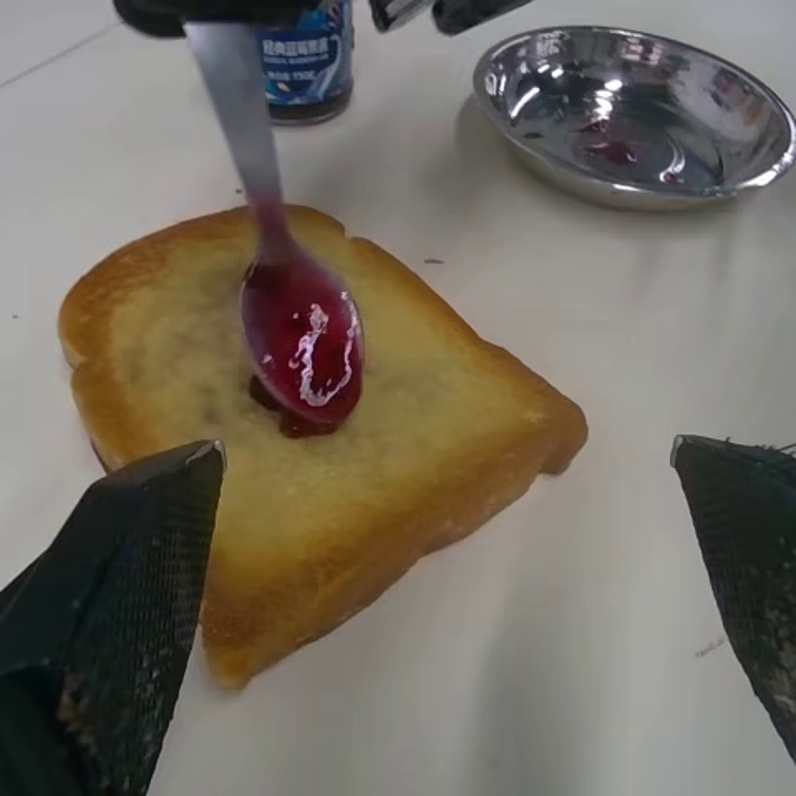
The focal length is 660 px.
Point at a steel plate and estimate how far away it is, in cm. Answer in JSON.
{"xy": [639, 116], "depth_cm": 31.1}
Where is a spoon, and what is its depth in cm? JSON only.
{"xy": [277, 267], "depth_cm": 15.4}
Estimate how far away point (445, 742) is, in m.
0.15
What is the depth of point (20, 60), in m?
0.32
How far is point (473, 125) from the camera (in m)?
0.31
